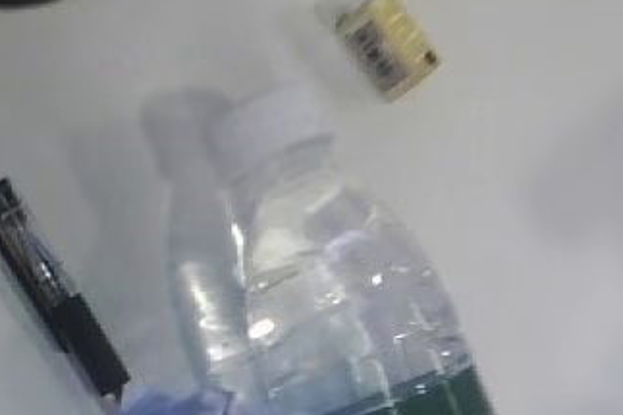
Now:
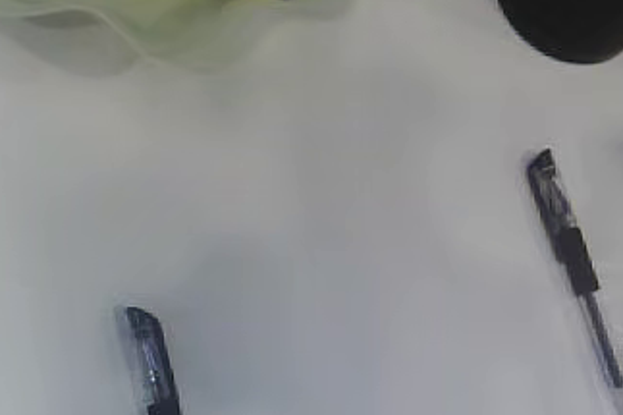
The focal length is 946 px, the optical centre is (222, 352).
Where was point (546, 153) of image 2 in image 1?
[4, 187]
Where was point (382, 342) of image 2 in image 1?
out of view
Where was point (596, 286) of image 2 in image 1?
[126, 376]
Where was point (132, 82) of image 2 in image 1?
out of view
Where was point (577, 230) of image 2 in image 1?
[79, 300]
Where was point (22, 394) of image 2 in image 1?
out of view
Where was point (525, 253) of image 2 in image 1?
[9, 353]
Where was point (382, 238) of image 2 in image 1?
out of view
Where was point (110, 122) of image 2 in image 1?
out of view
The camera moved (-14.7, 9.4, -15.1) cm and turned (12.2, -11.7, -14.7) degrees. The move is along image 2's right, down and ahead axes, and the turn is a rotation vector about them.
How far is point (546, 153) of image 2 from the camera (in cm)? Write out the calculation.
Match in image 1: (4, 187)
Lens distortion: small
Corrected for the turn = (4, 187) rotated by (-12.2, 11.7, 14.7) degrees = (223, 366)
Parallax in x = 223 - 546 = -323 px
Pixels from centre = 223 - 222 = 1 px
Depth = (focal length * move right - pixels from centre * move ahead) / parallax = (946 * (-14.7) - 1 * (-15.1)) / (-323) = (-13906.2 - (-15.1)) / (-323) = -13891.1 / (-323) = 43.0 cm
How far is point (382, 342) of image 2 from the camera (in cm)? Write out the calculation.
Match in image 1: out of view, so can't triangulate
Depth by eye ≈ 39.5 cm
